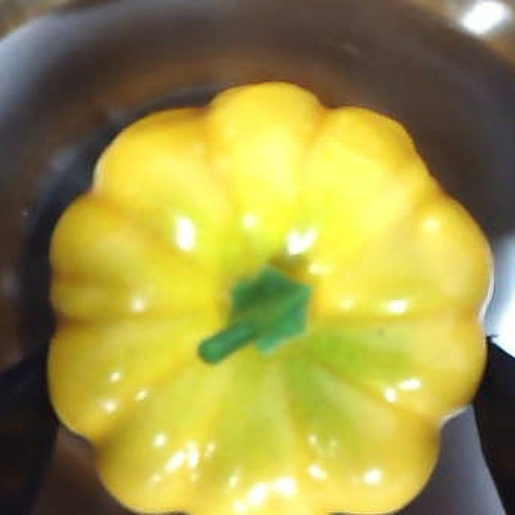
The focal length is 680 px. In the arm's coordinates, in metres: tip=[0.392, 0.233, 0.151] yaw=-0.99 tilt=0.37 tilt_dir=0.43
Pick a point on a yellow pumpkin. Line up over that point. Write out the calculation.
Yellow pumpkin: pixel (255, 294)
Going straight down, the gripper lands at: (270, 364)
Offset right in the image ≈ -0.004 m
Offset up in the image ≈ 0.017 m
Image right, in the arm's axes = (cos(yaw), sin(yaw)) = (cos(-0.99), sin(-0.99)) = (0.549, -0.836)
Image up, in the arm's axes = (-sin(yaw), cos(yaw)) = (0.836, 0.549)
Move = offset right × image right + offset up × image up = -0.004 × (0.549, -0.836) + 0.017 × (0.836, 0.549) = (0.012, 0.013) m
New position = tip + move = (0.392, 0.233) + (0.012, 0.013) = (0.404, 0.246) m
Length of the move = √(0.012² + 0.013²) = 0.018 m
Lined up already (within 0.02 m)? 0.018 < 0.02, so yes
